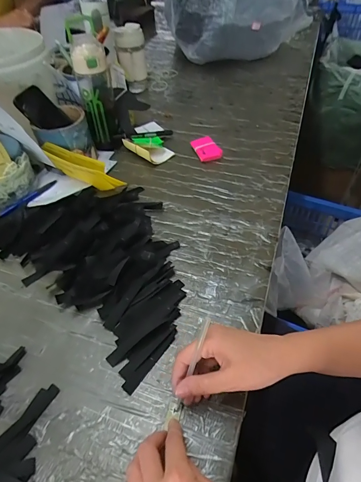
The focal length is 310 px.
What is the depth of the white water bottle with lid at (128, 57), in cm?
88.7
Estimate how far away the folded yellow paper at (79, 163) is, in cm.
61.6
